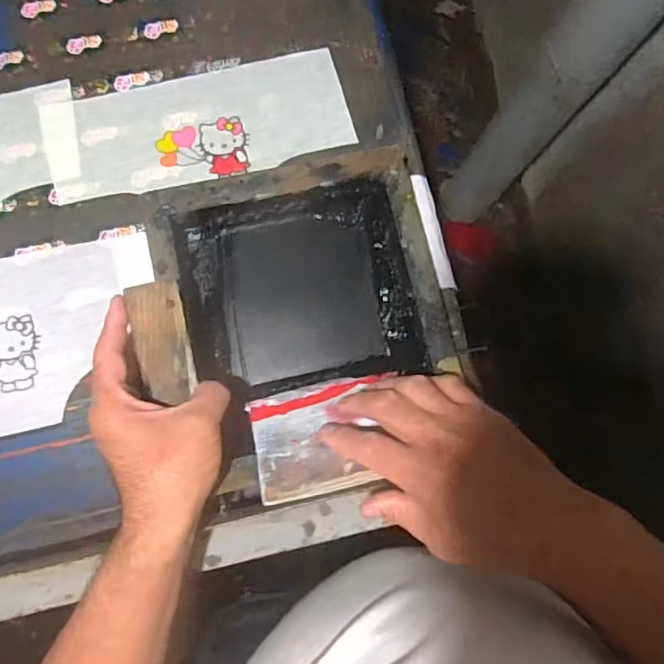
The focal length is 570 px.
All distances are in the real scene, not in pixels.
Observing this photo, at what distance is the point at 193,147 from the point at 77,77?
0.139 m

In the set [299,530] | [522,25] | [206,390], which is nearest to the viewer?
[206,390]

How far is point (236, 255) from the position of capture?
50.5 centimetres

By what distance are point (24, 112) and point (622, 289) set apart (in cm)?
97.6

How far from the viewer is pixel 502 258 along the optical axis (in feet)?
4.892

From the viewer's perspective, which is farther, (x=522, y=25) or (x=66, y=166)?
(x=522, y=25)

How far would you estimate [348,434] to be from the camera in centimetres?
40.8

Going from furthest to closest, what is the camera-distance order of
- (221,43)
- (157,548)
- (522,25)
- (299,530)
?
1. (522,25)
2. (221,43)
3. (299,530)
4. (157,548)

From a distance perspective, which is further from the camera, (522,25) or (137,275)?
(522,25)

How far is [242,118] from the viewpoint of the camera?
0.525m

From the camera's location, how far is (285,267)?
1.688 ft

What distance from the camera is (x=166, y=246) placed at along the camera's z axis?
0.454 m

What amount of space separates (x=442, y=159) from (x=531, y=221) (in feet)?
1.068

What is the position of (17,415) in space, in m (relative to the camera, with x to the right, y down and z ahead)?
(-0.266, 0.069, 0.471)

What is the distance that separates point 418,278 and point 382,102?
19.9cm

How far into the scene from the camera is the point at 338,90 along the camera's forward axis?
0.537 m

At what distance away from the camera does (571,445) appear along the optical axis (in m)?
1.206

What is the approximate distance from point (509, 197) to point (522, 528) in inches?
47.73

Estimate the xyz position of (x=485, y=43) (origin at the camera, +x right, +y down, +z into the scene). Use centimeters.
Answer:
(41.7, -79.3, 153.7)

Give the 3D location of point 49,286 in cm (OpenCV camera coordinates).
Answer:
(-25.1, -4.2, 48.9)

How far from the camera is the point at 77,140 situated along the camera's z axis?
51.4 cm

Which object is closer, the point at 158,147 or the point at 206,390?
the point at 206,390

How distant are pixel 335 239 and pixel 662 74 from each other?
0.714m
